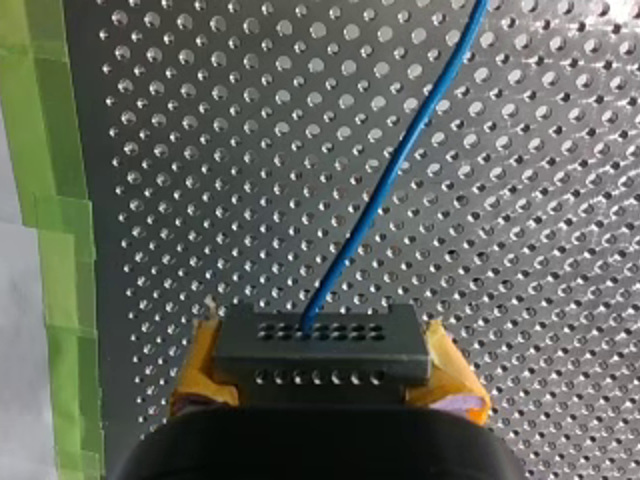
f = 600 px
Please tell me the depth of the spot at (305,301) as seen from the camera. [millimeters]
~439 millimetres
Give me the direct distance from the spot at (305,301) to the spot at (431,319). [millimeters]
~94 millimetres
Of the spot at (99,49) and the spot at (431,319), which is a longer way from the camera?
the spot at (431,319)
Identify whichever of the spot at (429,43) and the spot at (209,291) lies farther from the camera.
the spot at (209,291)
what depth is the spot at (563,225) at
[millimeters]
~403 millimetres
Measure the straight-line distance from the spot at (571,217) to the spot at (99,49). [millimeters]
~320 millimetres
